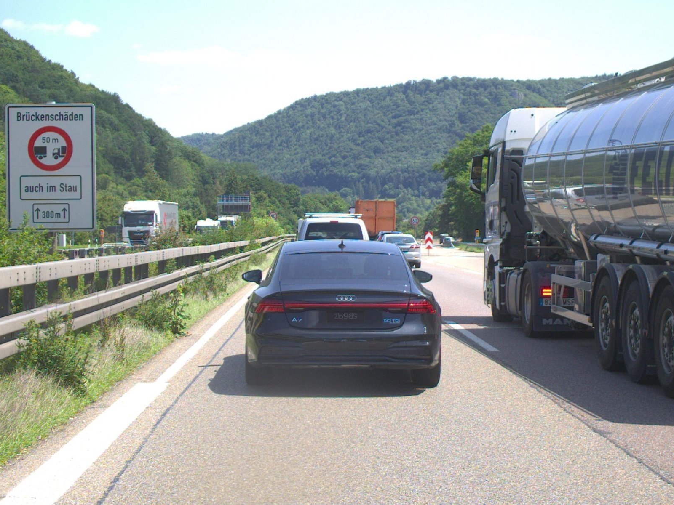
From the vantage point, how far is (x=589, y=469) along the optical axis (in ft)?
30.4

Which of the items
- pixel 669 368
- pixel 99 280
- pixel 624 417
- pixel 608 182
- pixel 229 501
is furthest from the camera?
pixel 99 280

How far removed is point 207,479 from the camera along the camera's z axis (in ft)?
28.8

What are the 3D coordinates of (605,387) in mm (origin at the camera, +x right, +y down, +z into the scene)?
(2661, 1325, 14275)

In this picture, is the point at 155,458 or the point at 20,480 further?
the point at 155,458

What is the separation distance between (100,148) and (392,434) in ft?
42.5

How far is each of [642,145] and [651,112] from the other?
0.63 meters

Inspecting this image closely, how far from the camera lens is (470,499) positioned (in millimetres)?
8249

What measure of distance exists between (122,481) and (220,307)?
1810 centimetres

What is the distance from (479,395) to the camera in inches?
528

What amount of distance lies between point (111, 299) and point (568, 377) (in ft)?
18.0

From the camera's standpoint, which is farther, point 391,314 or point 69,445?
point 391,314

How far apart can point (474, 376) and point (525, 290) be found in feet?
16.4

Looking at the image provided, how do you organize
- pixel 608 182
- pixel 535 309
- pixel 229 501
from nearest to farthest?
pixel 229 501
pixel 608 182
pixel 535 309

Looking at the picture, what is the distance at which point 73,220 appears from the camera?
2292 cm

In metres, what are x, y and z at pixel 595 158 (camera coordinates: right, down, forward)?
(3.16, -1.14, 17.59)

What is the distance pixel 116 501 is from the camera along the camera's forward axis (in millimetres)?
8106

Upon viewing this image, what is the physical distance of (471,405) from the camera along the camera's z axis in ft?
41.8

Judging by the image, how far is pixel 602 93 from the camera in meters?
20.1

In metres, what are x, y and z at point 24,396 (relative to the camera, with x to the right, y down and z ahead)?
(-2.34, 1.07, 10.81)

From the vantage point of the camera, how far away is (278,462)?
945cm

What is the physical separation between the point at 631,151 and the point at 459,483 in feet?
25.9

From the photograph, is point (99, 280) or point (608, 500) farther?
point (99, 280)
